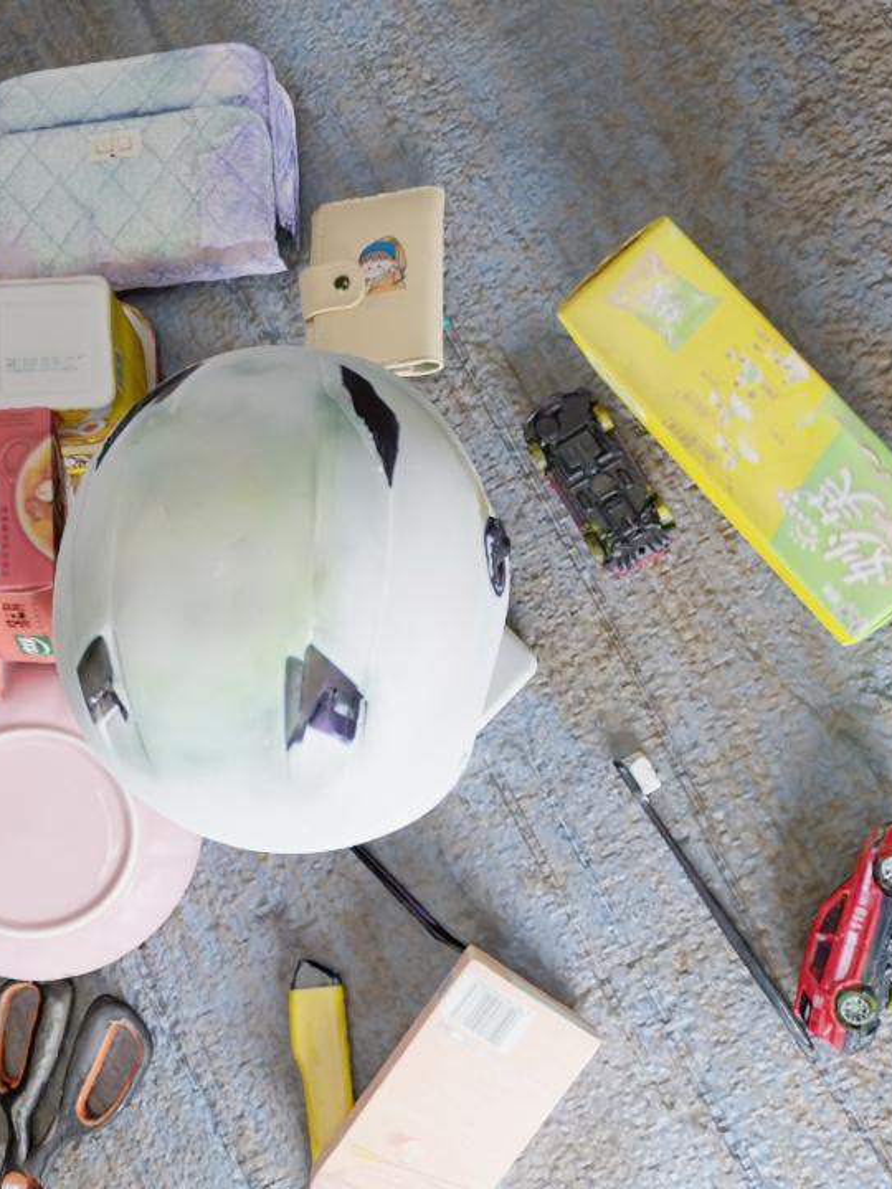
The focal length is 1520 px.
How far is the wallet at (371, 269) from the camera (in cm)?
87.2
